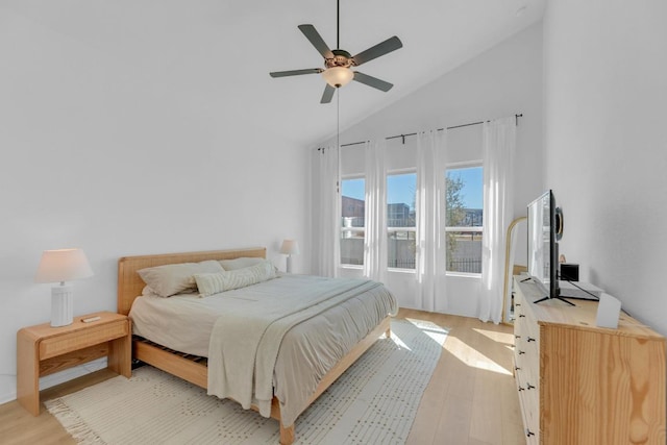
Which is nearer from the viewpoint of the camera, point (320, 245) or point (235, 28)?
point (235, 28)

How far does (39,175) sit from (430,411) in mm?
3538

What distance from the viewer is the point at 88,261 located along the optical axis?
2.54 m

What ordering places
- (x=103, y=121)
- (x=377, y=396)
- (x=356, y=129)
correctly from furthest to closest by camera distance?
(x=356, y=129) → (x=103, y=121) → (x=377, y=396)

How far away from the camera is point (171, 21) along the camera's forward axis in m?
2.55

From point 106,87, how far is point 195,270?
1.94m

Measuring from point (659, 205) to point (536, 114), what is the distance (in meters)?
3.40

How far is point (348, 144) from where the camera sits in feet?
17.3

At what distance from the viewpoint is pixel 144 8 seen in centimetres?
239

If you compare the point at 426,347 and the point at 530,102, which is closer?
the point at 426,347

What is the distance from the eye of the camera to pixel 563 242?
106 inches

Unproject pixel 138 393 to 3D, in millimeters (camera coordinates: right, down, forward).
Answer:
(-1558, 1362, 2336)

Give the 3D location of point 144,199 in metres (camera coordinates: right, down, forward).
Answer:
(-1.98, -0.24, 3.07)

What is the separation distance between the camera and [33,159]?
232 cm

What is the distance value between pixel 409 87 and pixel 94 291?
4.78 m

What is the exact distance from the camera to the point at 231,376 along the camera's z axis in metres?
1.95

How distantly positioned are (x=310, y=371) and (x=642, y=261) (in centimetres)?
181

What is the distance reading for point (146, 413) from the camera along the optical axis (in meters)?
2.09

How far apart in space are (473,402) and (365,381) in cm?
84

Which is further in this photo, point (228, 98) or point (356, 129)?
point (356, 129)

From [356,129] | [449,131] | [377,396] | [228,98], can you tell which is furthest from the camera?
[356,129]

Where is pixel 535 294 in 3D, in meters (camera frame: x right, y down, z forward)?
(1.23, 0.44, 1.79)

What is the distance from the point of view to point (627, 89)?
1413mm
